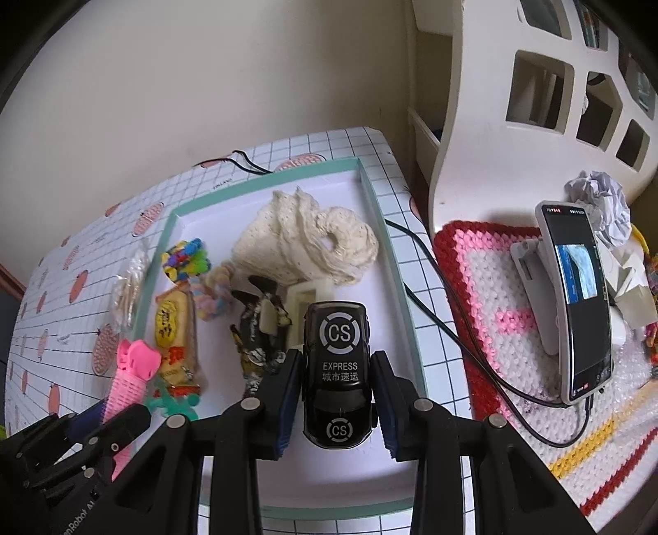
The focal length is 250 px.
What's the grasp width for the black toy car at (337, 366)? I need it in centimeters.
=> 2.8cm
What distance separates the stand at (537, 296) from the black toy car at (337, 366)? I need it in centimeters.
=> 20.3cm
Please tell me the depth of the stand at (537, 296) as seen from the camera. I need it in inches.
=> 7.0in
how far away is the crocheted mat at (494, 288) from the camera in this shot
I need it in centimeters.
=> 19.3cm
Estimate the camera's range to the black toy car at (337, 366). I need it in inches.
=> 4.0in
